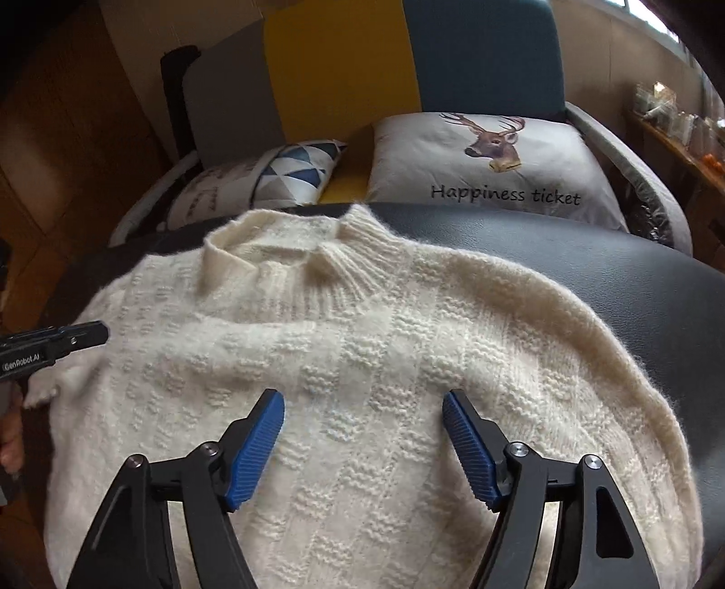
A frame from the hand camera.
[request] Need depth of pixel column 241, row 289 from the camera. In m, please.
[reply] 0.176 m.
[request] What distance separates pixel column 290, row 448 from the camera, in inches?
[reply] 4.5 in.
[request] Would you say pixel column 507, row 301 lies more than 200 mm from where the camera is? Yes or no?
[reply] No.
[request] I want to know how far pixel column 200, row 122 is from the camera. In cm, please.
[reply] 64.1 cm.
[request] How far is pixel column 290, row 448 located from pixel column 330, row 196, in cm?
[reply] 60.1 cm.
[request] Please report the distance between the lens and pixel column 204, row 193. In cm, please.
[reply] 57.6 cm.
